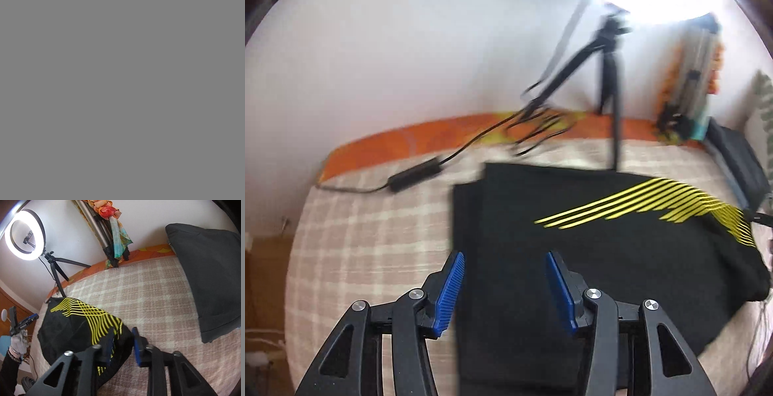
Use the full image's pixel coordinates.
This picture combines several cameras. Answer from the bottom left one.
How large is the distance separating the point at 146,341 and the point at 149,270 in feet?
0.55

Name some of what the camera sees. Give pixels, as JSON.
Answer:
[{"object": "ring-light tripod", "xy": [54, 270]}]

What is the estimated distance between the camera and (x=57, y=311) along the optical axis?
11.12 inches

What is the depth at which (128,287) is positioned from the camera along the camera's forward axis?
200 mm

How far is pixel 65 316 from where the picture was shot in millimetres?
232

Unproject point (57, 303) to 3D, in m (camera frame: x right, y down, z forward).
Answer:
(-0.258, -0.003, 0.311)

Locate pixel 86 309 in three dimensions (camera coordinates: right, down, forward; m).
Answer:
(-0.076, 0.011, 0.191)

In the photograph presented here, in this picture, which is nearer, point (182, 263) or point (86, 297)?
point (182, 263)

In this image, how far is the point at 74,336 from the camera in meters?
0.18

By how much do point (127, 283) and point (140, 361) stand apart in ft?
0.56

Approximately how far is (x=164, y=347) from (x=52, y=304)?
460 millimetres

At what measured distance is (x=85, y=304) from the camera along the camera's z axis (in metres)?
0.20

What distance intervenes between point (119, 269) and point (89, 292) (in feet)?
0.35

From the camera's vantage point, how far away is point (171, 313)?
134 mm

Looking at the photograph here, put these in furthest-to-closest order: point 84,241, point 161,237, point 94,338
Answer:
1. point 84,241
2. point 161,237
3. point 94,338

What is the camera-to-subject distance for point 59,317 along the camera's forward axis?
24.9 cm

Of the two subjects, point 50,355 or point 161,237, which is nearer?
point 50,355

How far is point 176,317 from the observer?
12.7 centimetres
